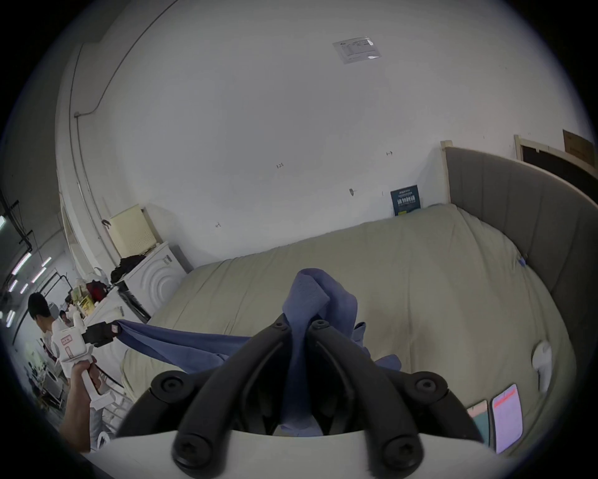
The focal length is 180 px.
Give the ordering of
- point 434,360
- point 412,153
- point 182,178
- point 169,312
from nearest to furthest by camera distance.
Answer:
point 434,360 < point 412,153 < point 169,312 < point 182,178

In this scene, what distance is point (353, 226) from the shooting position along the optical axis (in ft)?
3.451

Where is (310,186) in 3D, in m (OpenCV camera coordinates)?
(0.063, -0.307, 0.993)

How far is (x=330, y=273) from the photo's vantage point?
696 millimetres

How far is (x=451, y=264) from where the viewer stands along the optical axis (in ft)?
1.422

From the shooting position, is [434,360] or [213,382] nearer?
[213,382]

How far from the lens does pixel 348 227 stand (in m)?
1.063

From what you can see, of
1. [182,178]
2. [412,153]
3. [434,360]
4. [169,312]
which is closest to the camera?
[434,360]

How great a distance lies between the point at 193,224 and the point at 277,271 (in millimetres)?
931

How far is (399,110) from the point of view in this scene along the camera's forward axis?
678 millimetres

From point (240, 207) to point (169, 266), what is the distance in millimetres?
899

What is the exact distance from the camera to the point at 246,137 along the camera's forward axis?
2.982 feet

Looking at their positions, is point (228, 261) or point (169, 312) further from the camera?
point (228, 261)

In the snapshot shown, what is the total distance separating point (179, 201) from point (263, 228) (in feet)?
2.552

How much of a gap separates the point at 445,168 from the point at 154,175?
2.124m

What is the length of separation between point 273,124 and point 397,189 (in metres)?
0.792

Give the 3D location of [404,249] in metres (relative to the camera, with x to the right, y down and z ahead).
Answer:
(0.416, 0.038, 0.618)

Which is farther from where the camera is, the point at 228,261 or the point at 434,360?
the point at 228,261

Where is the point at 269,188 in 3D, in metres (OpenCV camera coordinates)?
(-0.179, -0.311, 1.044)

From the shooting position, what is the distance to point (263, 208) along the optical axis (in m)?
1.113

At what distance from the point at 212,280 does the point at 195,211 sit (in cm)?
57.9

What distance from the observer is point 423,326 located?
33.9cm

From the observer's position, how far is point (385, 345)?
353mm
